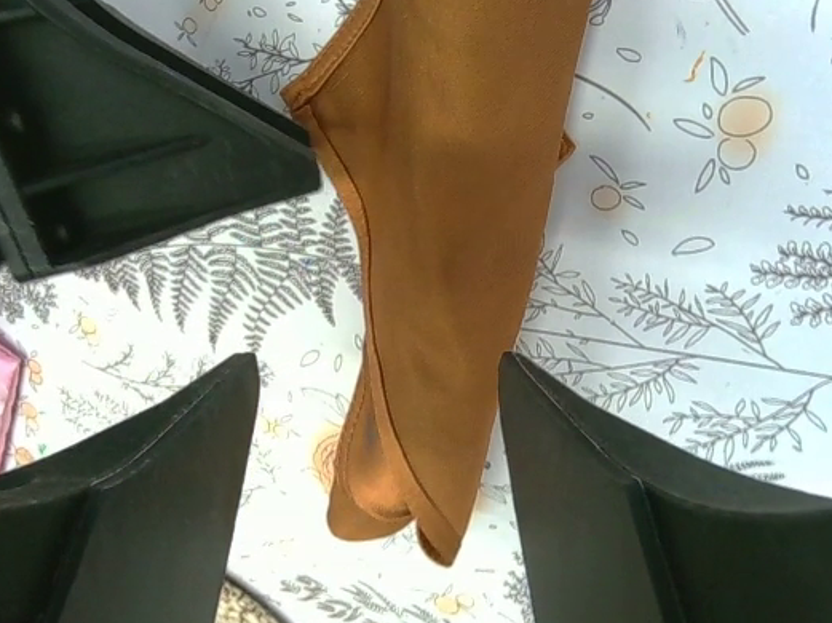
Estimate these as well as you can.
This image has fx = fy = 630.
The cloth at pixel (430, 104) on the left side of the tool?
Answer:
no
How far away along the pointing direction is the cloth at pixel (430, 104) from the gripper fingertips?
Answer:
Approx. 6.4 centimetres.
